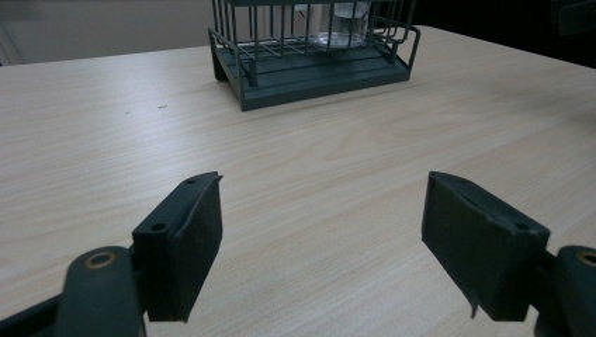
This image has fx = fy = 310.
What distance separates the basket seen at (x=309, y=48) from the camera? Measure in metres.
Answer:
approx. 0.377 metres
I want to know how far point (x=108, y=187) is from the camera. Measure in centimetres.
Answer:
approx. 20.6 centimetres
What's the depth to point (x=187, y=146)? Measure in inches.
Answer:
approx. 9.9 inches
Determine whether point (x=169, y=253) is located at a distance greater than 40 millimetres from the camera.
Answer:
yes
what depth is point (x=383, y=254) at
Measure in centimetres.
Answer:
approx. 17.2 centimetres
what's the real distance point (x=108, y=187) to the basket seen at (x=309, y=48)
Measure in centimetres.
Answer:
approx. 27.5 centimetres
